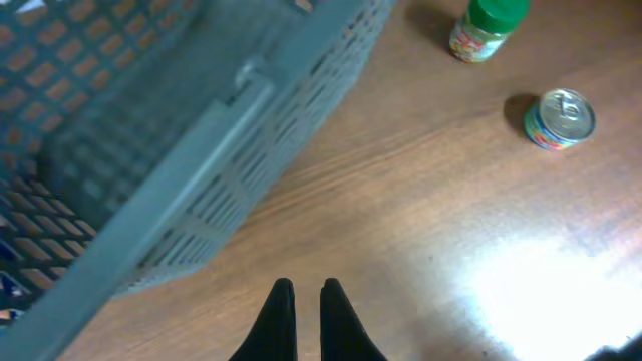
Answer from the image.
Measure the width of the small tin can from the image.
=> about 85 mm
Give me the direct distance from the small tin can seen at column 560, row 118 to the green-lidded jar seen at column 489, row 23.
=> about 153 mm
